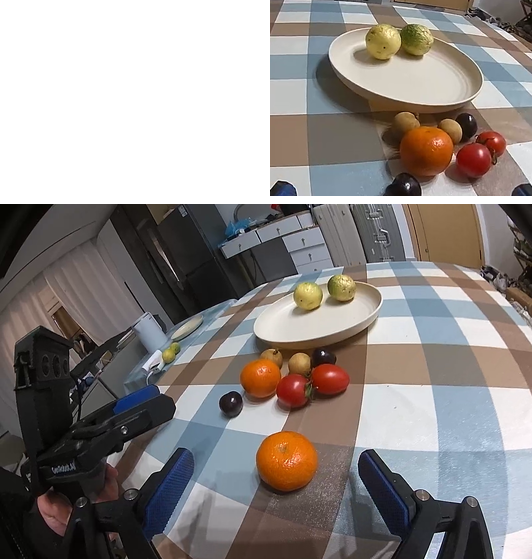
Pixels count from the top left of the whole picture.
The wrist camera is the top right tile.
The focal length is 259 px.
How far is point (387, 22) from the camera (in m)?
0.55
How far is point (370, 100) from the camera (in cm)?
31.3
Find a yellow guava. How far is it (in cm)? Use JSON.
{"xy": [383, 42], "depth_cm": 36.0}
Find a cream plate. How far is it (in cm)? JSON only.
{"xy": [410, 86], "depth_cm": 35.3}
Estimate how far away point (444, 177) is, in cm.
24.1
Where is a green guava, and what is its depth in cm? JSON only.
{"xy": [417, 40], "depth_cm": 39.8}
